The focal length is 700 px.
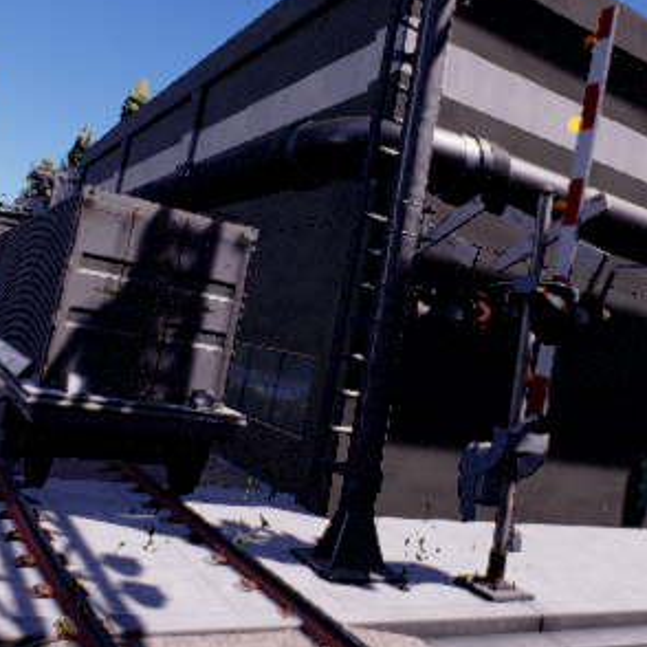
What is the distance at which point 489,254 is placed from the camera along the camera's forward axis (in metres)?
13.2

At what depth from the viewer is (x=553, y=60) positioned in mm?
13803

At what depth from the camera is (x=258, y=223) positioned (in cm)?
1615

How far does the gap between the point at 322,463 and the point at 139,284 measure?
341 cm

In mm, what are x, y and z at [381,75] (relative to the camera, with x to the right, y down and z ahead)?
(824, -3487, 9464)

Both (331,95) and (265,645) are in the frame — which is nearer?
(265,645)

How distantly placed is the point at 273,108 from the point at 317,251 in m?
5.07

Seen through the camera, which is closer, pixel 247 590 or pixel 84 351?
pixel 247 590

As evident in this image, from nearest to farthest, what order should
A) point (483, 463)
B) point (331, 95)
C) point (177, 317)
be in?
point (483, 463) < point (177, 317) < point (331, 95)

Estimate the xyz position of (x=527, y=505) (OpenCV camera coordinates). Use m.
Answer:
(3.93, 3.38, 13.95)

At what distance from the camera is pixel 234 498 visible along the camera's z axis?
38.4 feet

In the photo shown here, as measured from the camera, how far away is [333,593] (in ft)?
26.4

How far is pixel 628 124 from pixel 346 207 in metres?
7.22

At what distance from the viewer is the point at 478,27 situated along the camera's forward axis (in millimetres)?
12777

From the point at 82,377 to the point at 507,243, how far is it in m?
8.17

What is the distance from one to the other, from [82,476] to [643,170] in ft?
42.6

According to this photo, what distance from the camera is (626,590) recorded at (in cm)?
1033

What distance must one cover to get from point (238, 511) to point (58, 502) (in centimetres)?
260

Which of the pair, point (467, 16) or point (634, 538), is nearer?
point (467, 16)

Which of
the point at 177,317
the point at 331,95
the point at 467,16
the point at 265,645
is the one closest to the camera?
the point at 265,645

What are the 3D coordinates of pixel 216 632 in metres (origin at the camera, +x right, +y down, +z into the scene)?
(-0.93, 2.66, 6.56)

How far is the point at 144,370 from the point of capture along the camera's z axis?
9.72 m

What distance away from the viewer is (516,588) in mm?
9025
